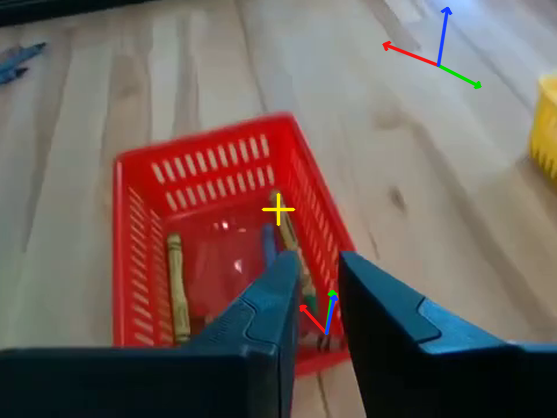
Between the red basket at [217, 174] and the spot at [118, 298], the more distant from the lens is the red basket at [217, 174].
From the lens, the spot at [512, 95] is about 30.9 cm away.
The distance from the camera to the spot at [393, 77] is 33.9 cm.
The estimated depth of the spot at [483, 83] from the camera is 32.3 cm.
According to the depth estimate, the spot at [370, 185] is 26.9 cm from the camera.
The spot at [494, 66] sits 33.4 cm from the camera.
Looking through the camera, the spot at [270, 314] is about 6.8 cm away.
